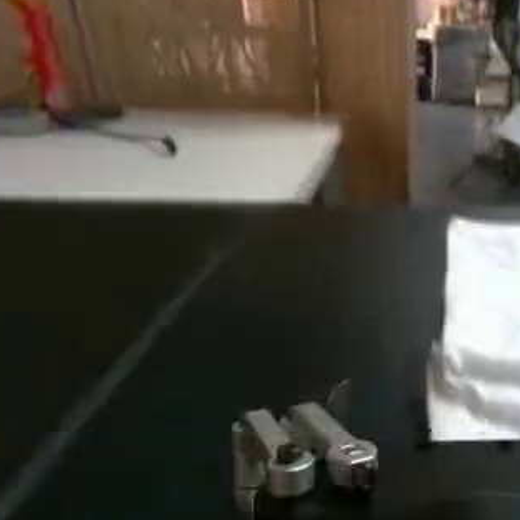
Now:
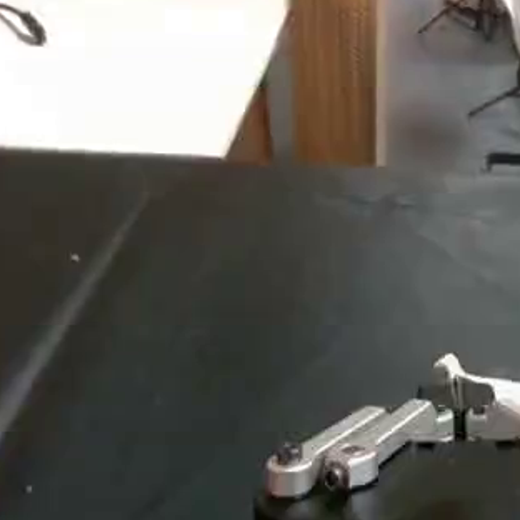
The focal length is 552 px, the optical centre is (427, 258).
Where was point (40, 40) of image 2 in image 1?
[173, 153]
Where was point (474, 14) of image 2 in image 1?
[500, 164]
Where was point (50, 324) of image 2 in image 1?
[197, 272]
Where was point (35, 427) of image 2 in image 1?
[194, 310]
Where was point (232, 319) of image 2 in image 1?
[309, 270]
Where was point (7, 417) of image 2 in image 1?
[178, 306]
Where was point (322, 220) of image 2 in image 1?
[367, 229]
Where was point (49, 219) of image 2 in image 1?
[190, 230]
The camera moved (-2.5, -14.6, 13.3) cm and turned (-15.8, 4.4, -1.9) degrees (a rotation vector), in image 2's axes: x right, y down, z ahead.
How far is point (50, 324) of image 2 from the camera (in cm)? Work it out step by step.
In image 1: (197, 272)
Lens distortion: small
Corrected for the turn = (197, 272) rotated by (15.8, -4.4, 1.9) degrees = (138, 105)
Disparity in y = 105 − 324 = -219 px
Pixels from centre = 105 − 258 = -153 px
Depth = (focal length × move down − pixels from centre × move ahead) ÷ disparity = (552 × (-14.6) − (-153) × 13.3) ÷ (-219) = (-8059.2 − (-2034.9)) ÷ (-219) = -6024.3 ÷ (-219) = 27.5 cm
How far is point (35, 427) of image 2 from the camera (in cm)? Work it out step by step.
In image 1: (194, 310)
Lens distortion: small
Corrected for the turn = (194, 310) rotated by (15.8, -4.4, 1.9) degrees = (139, 147)
Disparity in y = 147 − 427 = -280 px
Pixels from centre = 147 − 258 = -111 px
Depth = (focal length × move down − pixels from centre × move ahead) ÷ disparity = (552 × (-14.6) − (-111) × 13.3) ÷ (-280) = (-8059.2 − (-1476.3)) ÷ (-280) = -6582.9 ÷ (-280) = 23.5 cm
